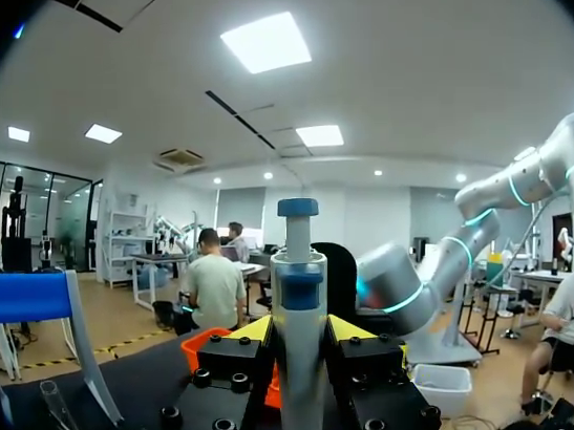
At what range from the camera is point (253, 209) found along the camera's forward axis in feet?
19.638

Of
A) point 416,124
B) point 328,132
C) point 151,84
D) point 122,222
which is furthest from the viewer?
point 122,222

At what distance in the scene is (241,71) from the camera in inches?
70.37

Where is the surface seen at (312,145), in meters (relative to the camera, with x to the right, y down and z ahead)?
(0.382, -1.092, 3.344)

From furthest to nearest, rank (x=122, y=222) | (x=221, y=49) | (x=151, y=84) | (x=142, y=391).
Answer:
(x=122, y=222) → (x=151, y=84) → (x=221, y=49) → (x=142, y=391)

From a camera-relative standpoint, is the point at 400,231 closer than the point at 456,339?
No

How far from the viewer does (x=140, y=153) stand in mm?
3545

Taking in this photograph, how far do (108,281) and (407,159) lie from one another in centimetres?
610.8

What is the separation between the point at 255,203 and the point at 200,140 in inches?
115.51

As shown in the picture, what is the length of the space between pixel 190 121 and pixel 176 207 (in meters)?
3.228

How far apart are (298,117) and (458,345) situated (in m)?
3.215

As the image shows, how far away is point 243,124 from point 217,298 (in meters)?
2.285

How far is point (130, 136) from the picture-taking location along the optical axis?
9.247 ft

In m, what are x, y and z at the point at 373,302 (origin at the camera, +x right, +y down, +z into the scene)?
(0.137, 0.139, 0.318)

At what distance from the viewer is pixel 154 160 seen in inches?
159.20

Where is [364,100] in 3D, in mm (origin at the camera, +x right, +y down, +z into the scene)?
(834, -1292, 2129)

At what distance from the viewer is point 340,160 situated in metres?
3.758

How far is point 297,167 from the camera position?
429.8 cm

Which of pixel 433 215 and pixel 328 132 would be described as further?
pixel 433 215

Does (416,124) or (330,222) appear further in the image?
(330,222)

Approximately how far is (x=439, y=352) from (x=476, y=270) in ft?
10.091

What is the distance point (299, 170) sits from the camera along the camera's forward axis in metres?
4.507

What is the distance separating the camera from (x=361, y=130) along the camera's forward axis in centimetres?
283.8
